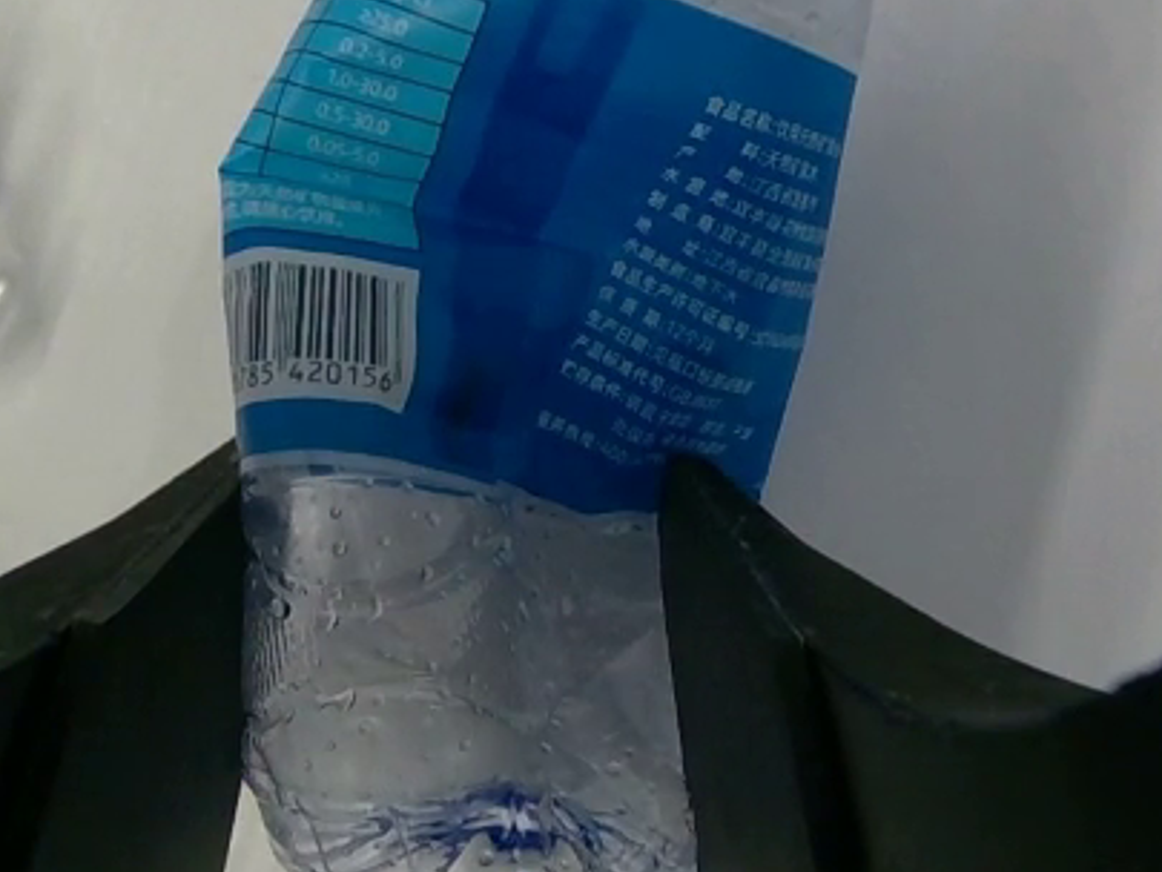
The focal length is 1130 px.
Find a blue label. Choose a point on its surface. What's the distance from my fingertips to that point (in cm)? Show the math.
Where the fingertips would meet: pixel (470, 475), depth ≈ 14.9 cm
Blue label: pixel (546, 225), depth ≈ 12.4 cm
Forward = object depth - fingertip depth = 12.4 - 14.9 = -2.5 cm
Right of the fingertips ≈ 0.9 cm
Down from the fingertips ≈ -3.0 cm
Total distance = √(forward² + right² + down²) = √((-2.5)² + 0.9² + (-3.0)²) = 4.0 cm
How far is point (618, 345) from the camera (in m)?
0.128
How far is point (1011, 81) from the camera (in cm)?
16.7
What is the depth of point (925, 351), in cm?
16.5
